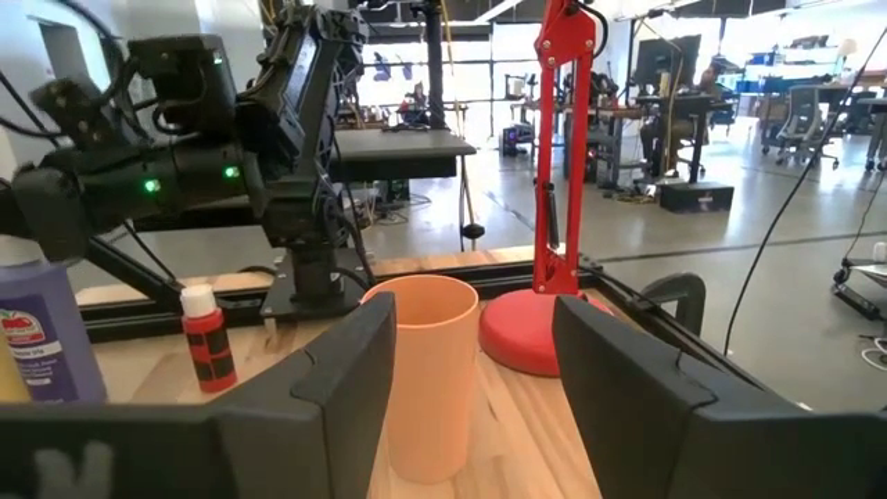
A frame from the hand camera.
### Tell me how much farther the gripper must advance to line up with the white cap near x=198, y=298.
258 mm from the fingertips.

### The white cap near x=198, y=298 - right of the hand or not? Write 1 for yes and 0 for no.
0

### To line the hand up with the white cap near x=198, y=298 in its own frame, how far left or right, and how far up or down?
The gripper should go 224 mm left and 121 mm down.

